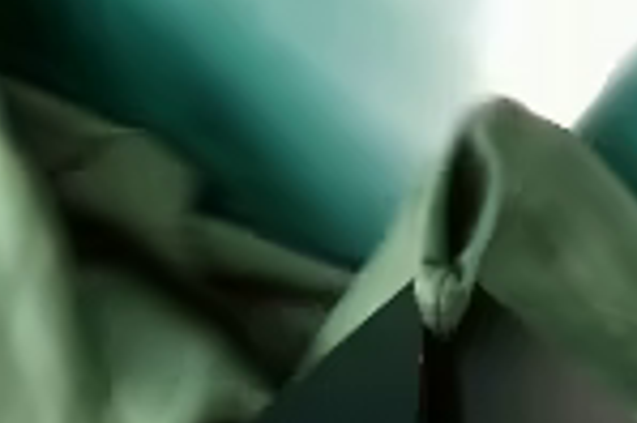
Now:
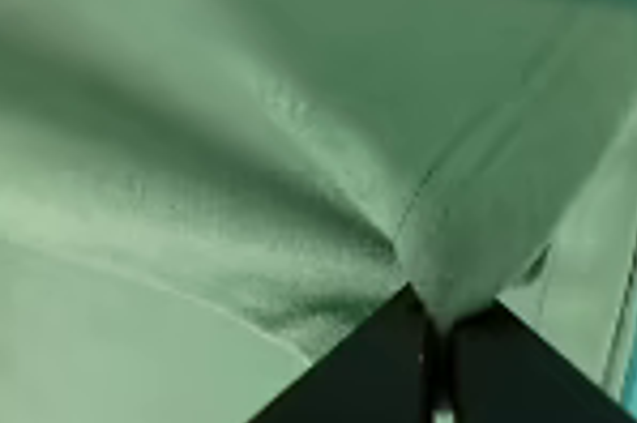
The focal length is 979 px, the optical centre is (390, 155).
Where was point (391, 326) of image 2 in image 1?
on the gripper
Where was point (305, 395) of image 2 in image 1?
on the gripper
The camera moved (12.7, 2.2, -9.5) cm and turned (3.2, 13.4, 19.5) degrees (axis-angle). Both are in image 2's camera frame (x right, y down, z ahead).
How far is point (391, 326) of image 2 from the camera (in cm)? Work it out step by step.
Match in image 1: it moves with the camera, so can't triangulate
Estimated depth ≈ 14.3 cm
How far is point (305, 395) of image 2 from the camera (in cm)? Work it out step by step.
Match in image 1: it moves with the camera, so can't triangulate
Estimated depth ≈ 12.0 cm
